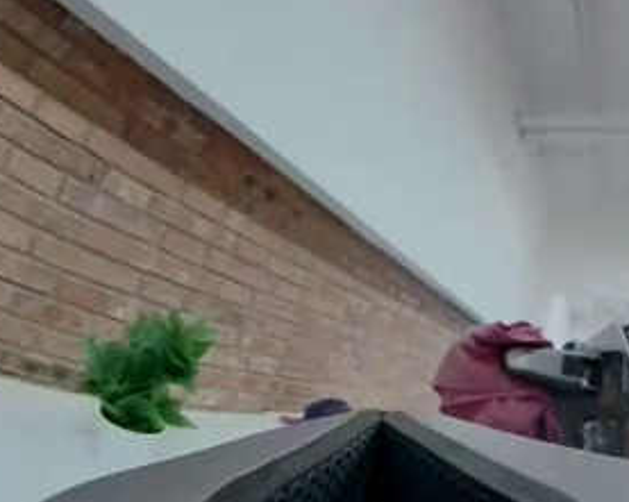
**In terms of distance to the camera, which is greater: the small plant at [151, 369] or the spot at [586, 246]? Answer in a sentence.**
As for the small plant at [151, 369] and the spot at [586, 246], the farther away is the spot at [586, 246].

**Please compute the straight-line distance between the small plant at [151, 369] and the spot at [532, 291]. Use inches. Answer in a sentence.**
The straight-line distance between the small plant at [151, 369] and the spot at [532, 291] is 142.4 inches.

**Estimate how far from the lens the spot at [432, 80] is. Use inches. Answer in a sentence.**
Along the camera's viewing axis, the spot at [432, 80] is 49.9 inches out.

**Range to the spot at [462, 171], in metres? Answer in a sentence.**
From the lens, the spot at [462, 171] is about 1.559 metres away.

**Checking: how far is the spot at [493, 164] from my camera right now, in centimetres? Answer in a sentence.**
The camera sees the spot at [493, 164] at a depth of 187.1 centimetres.

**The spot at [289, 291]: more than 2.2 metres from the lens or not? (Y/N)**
N

